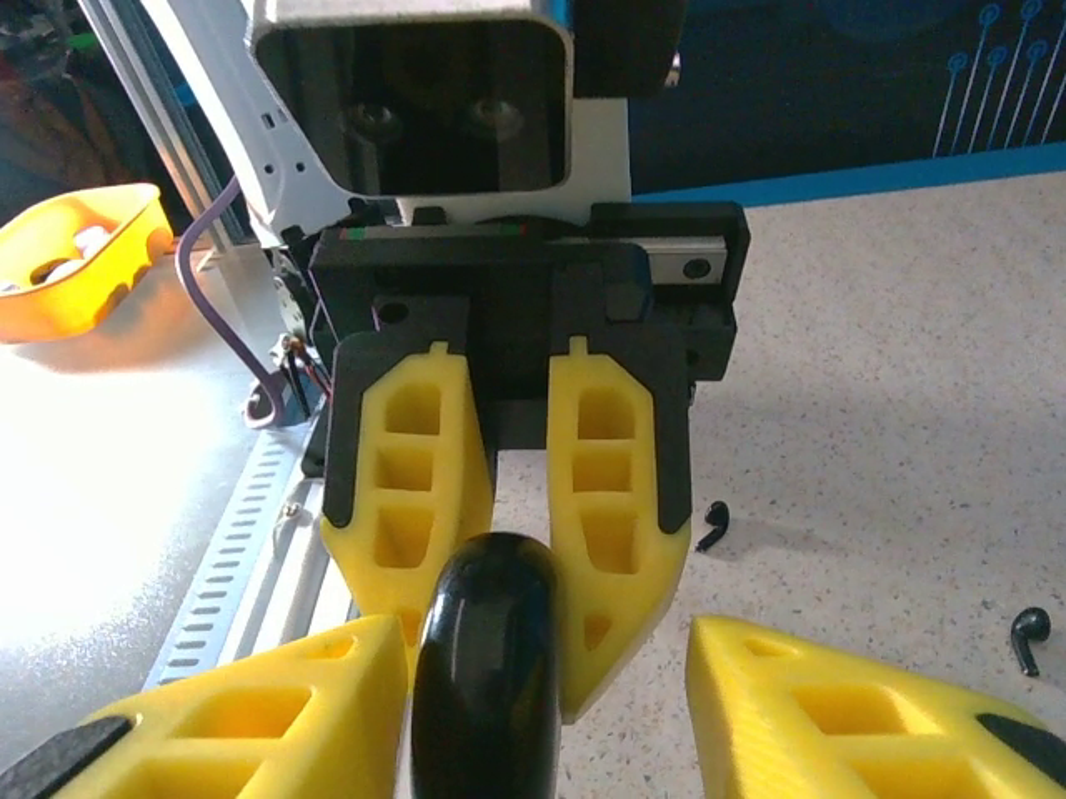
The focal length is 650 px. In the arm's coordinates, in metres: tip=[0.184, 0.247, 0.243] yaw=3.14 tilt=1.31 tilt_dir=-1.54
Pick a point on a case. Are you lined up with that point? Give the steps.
Case: pixel (485, 665)
Going straight down, the gripper lands at: (545, 648)
Gap right in the picture ≈ -0.006 m
Gap up in the picture ≈ -0.007 m
Picture right, in the arm's axes = (cos(yaw), sin(yaw)) = (cos(3.14), sin(3.14)) = (-1.000, 0.002)
Picture up, in the arm's axes = (-sin(yaw), cos(yaw)) = (-0.002, -1.000)
Move = gap right × picture right + gap up × picture up = -0.006 × (-1.000, 0.002) + (-0.007) × (-0.002, -1.000) = (0.006, 0.007) m
New position = tip + move = (0.184, 0.247) + (0.006, 0.007) = (0.190, 0.254) m
Distance to move = √(0.006² + 0.007²) = 0.009 m
Lined up (within 0.02 m)? 0.009 < 0.02, so yes
